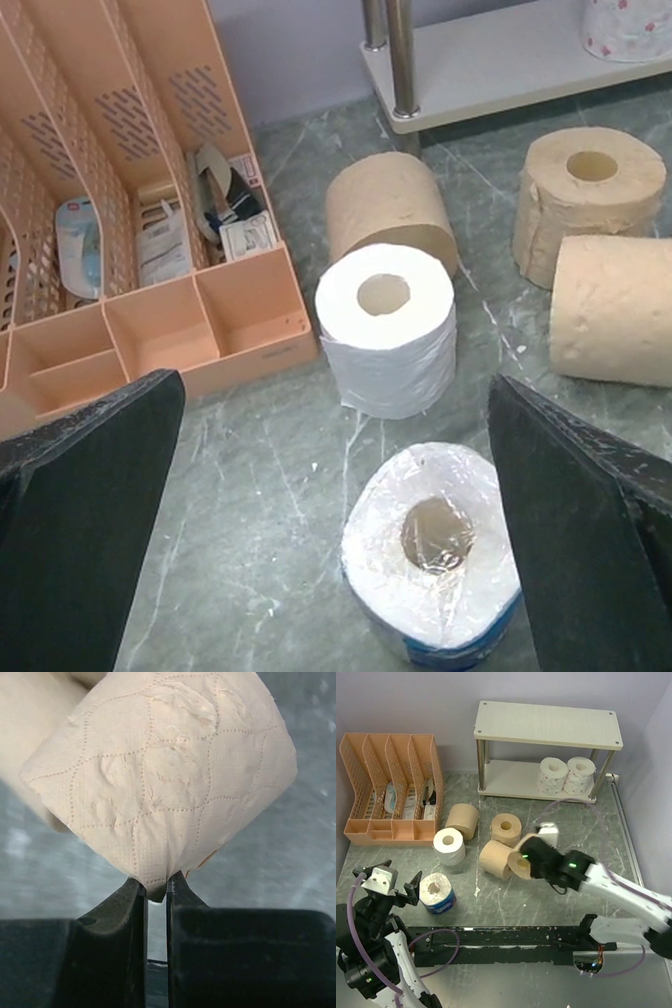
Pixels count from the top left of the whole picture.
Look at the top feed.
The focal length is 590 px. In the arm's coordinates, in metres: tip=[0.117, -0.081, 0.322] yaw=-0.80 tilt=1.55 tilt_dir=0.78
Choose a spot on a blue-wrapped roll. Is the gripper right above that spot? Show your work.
Blue-wrapped roll: at (431, 552)
Spot straight below the gripper: (406, 595)
Gap right in the image ≈ 0.014 m
Gap up in the image ≈ 0.021 m
Image right, in the arm's axes = (cos(yaw), sin(yaw)) = (cos(-0.80), sin(-0.80)) = (0.697, -0.717)
Image up, in the arm's axes = (-sin(yaw), cos(yaw)) = (0.717, 0.697)
Move = gap right × image right + gap up × image up = 0.014 × (0.697, -0.717) + 0.021 × (0.717, 0.697) = (0.025, 0.005) m
Goal = tip + move = (0.117, -0.081) + (0.025, 0.005) = (0.142, -0.076) m
Length of the move = √(0.025² + 0.005²) = 0.025 m
Lined up (within 0.02 m)? 0.025 ≥ 0.02, so no
